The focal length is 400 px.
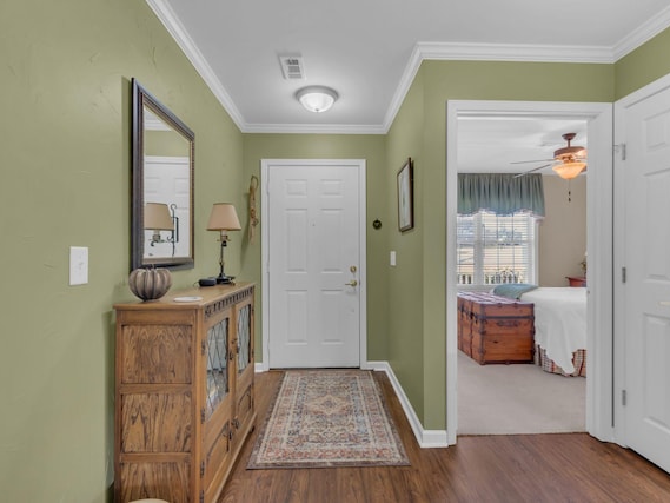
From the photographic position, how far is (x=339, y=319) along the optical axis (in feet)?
12.9

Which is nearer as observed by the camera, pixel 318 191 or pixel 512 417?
pixel 512 417

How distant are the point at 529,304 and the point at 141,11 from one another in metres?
3.94

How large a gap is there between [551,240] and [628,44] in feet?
15.1

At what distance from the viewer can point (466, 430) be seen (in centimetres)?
259

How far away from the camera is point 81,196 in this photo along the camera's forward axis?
1402mm

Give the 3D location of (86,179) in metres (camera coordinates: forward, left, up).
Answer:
(1.43, 0.87, 0.25)

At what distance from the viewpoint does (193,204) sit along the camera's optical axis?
245 cm

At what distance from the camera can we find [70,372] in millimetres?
1348

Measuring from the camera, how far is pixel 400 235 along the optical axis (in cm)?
323

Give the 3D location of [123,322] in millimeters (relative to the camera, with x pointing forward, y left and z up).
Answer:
(1535, 805, -269)

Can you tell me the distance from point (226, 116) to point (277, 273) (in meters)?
1.51

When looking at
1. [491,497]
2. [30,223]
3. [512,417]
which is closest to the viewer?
[30,223]

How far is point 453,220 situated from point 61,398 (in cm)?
205

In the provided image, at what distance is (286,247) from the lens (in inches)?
155

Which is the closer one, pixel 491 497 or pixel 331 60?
pixel 491 497

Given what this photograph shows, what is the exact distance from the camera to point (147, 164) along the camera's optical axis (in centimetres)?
184

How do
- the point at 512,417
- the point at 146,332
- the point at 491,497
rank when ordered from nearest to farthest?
1. the point at 146,332
2. the point at 491,497
3. the point at 512,417

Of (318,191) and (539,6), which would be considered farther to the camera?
(318,191)

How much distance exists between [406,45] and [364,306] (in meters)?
2.37

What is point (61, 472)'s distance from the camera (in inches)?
51.7

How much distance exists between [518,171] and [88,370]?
20.2 feet

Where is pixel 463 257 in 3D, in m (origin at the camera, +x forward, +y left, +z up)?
(6.39, -2.09, -0.10)
